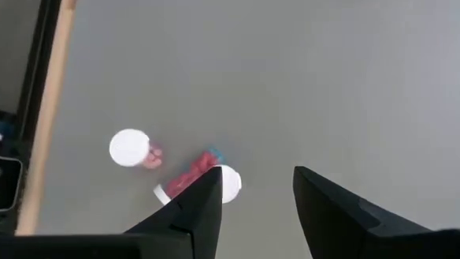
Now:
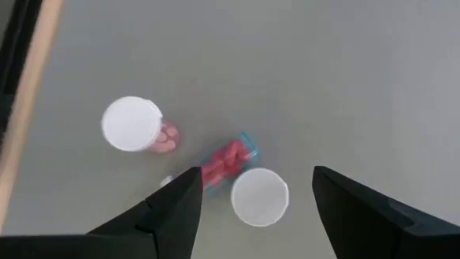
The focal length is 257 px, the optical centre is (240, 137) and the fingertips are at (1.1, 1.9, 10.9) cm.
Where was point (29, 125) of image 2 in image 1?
[46, 162]
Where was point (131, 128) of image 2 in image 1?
[130, 150]
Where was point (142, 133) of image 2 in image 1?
[137, 153]
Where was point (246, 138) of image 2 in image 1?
[214, 149]
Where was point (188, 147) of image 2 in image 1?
[171, 161]
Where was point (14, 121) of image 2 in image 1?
[34, 161]
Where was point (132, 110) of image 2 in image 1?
[129, 138]
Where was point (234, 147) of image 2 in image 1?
[205, 156]
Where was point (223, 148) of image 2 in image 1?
[198, 158]
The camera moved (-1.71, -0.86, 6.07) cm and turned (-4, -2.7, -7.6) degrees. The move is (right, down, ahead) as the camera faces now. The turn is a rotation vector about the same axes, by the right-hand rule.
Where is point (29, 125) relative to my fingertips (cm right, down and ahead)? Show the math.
Same point in image 1: (46, 162)
Lens distortion: small
Corrected for the turn = (46, 162) rotated by (4, 2.7, 7.6) degrees = (64, 119)
Parallax in x = 64 - 29 = 35 px
Pixels from centre = 64 - 240 = -176 px
Depth = (focal length * move right - pixels from centre * move ahead) / parallax = (257 * (-1.71) - (-176) * 6.07) / 35 = (-439.47 - (-1068.32)) / 35 = 628.85 / 35 = 18.0 cm
Right of the camera = (x - centre x) * depth / focal length = (29 - 240) * 18.0 / 257 = -14.8 cm
Down from the camera = (y - centre y) * depth / focal length = (125 - 137) * 18.0 / 257 = -0.8 cm
From the fingertips = (right, down, depth) - fingertips = (-14.8, -0.8, 18.0) - (1.1, 1.9, 10.9) = (-15.9, -2.7, 7.1) cm
Between the fingers? no
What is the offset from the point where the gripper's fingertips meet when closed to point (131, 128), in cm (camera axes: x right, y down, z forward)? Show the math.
Same point in image 1: (130, 150)
Lens distortion: small
Corrected for the turn = (130, 150) rotated by (4, 2.7, 7.6) degrees = (144, 118)
Parallax in x = 144 - 131 = 13 px
Pixels from centre = 144 - 240 = -96 px
Depth = (focal length * move right - pixels from centre * move ahead) / parallax = (257 * (-1.71) - (-96) * 6.07) / 13 = (-439.47 - (-582.72)) / 13 = 143.25 / 13 = 11.0 cm
Right of the camera = (x - centre x) * depth / focal length = (131 - 240) * 11.0 / 257 = -4.7 cm
Down from the camera = (y - centre y) * depth / focal length = (128 - 137) * 11.0 / 257 = -0.4 cm
From the fingertips = (right, down, depth) - fingertips = (-4.7, -0.4, 11.0) - (1.1, 1.9, 10.9) = (-5.8, -2.3, 0.1) cm
Between the fingers? no
